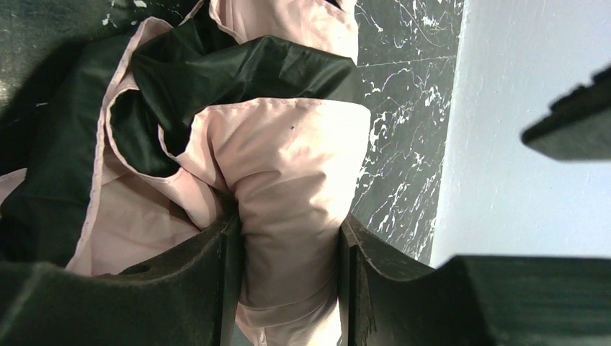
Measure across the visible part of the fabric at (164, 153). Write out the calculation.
Real size ≈ 9.6 cm
Opposite edges: (38, 136), (355, 181)
Apparent size = √((355 − 38)² + (181 − 136)²) = 320 px
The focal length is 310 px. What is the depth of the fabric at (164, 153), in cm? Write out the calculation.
Depth = focal length × real size ÷ apparent size = 310 × 9.6 ÷ 320 = 9.3 cm
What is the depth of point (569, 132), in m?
0.055
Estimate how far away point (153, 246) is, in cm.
10.9
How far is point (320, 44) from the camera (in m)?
0.101
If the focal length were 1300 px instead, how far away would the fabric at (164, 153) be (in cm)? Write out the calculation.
Depth = focal length × real size ÷ apparent size = 1300 × 9.6 ÷ 320 = 39.0 cm
